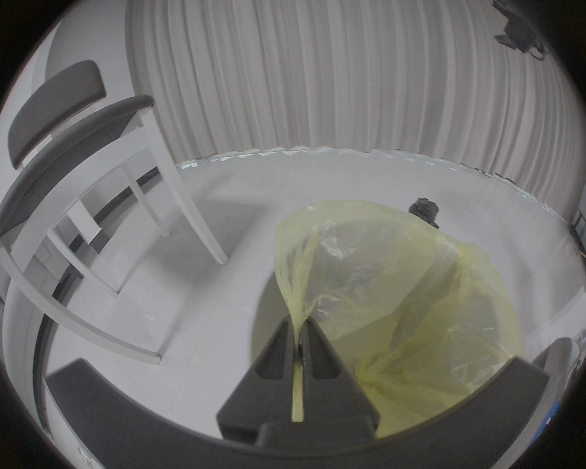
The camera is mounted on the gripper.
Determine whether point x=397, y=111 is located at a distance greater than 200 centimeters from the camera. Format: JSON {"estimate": false}
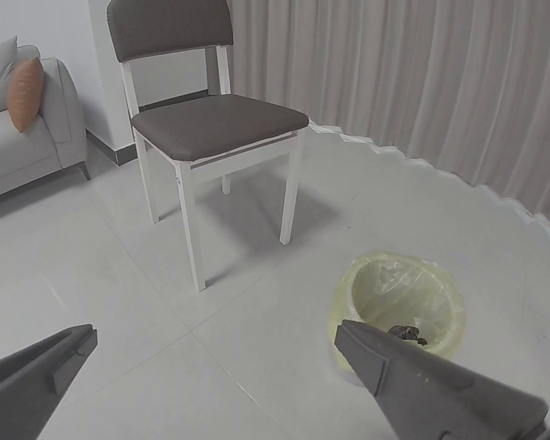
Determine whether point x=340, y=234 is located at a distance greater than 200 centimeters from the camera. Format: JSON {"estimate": false}
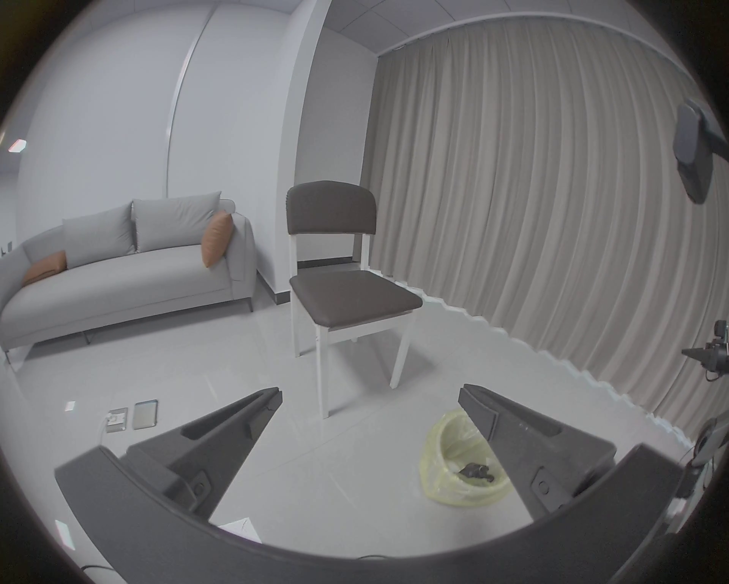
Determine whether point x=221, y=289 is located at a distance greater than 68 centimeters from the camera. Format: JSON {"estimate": true}
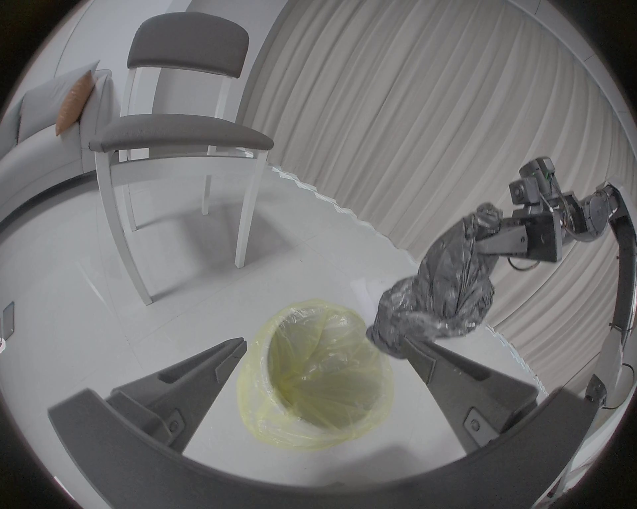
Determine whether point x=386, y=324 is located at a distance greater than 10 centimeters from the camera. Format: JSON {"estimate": true}
